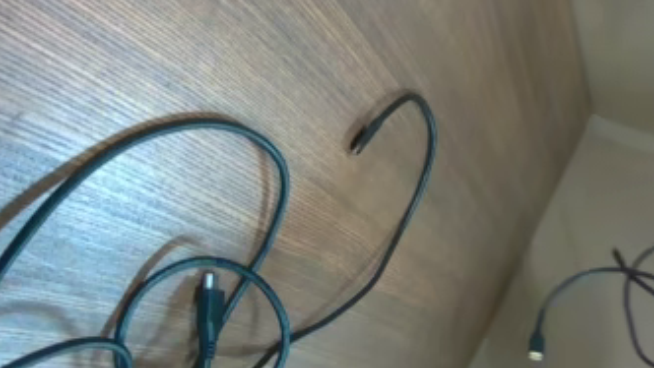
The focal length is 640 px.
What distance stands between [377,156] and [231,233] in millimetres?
157

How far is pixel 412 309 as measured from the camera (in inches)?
26.82

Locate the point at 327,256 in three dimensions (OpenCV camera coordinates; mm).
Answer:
(1, 57, 496)

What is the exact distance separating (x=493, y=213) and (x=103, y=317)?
1.825ft

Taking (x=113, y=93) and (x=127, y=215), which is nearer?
(x=113, y=93)

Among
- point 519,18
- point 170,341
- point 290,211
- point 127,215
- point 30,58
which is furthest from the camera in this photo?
point 519,18

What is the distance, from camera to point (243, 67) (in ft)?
1.15

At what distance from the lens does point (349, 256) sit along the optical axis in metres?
0.53

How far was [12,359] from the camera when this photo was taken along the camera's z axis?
0.29 meters

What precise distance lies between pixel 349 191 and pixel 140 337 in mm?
195

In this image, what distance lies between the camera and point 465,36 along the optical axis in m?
0.55

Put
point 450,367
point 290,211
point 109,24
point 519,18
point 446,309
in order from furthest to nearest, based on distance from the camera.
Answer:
point 450,367 → point 446,309 → point 519,18 → point 290,211 → point 109,24

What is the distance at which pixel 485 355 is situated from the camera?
3.148ft

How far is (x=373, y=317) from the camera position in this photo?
60.7cm

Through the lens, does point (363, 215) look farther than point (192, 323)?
Yes

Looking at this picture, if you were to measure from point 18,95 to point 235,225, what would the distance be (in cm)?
16.4

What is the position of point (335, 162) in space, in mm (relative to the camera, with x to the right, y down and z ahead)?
(7, -15, 457)

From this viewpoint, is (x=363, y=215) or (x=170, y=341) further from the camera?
(x=363, y=215)

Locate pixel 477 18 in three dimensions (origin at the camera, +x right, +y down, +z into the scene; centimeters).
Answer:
(12.9, -14.1, 55.4)

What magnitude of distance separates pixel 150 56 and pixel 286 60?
0.10 meters

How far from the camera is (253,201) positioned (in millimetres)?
396

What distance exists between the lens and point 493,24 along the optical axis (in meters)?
0.58

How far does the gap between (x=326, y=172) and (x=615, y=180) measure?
2.190 feet
